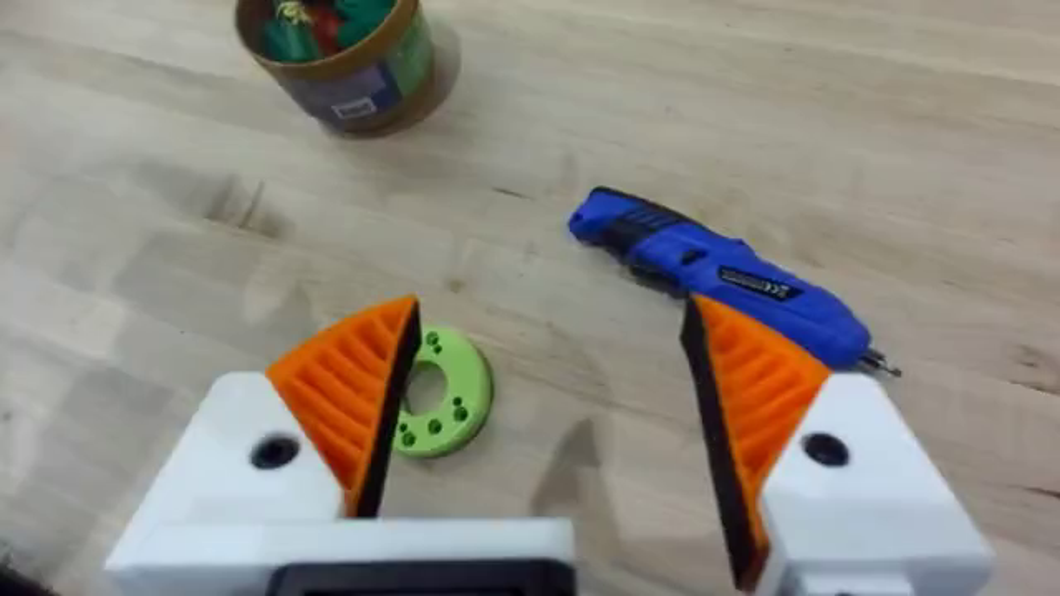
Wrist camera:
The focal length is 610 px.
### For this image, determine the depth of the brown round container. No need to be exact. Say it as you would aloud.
seventeen inches

